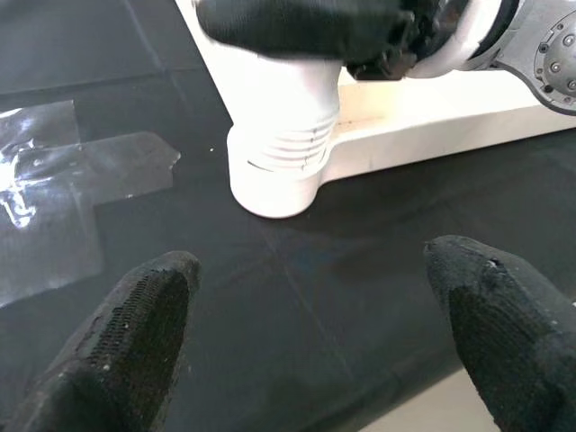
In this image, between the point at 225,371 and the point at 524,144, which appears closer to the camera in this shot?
the point at 225,371

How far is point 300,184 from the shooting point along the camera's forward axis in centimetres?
21.1

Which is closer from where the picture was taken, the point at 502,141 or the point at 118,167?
the point at 118,167

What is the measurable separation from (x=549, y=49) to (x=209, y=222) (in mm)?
193

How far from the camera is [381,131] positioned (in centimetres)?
23.6

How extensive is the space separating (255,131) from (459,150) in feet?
0.64

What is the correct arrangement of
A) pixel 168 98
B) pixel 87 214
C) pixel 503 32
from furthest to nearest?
pixel 168 98 > pixel 87 214 > pixel 503 32

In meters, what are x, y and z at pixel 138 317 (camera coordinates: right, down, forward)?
(-0.028, 0.018, 0.069)

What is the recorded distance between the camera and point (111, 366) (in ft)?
0.20

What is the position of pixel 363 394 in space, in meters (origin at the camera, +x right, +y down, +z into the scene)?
(0.035, 0.087, 0.182)

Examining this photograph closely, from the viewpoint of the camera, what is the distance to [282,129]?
0.17 meters

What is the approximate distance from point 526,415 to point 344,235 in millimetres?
168

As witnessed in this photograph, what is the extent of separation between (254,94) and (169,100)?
142mm

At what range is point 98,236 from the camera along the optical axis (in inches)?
8.33

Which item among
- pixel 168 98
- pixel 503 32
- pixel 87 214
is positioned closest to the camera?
pixel 503 32

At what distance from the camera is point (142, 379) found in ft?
0.22

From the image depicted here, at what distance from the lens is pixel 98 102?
0.884ft

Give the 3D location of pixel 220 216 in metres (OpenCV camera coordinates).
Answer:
(-0.044, -0.001, 0.229)

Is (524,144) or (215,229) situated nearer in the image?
(215,229)

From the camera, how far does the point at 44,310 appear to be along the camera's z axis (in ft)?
0.61

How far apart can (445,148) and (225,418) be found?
9.49 inches

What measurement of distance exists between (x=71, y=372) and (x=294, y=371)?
0.459 feet

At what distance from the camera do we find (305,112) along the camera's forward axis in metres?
0.17
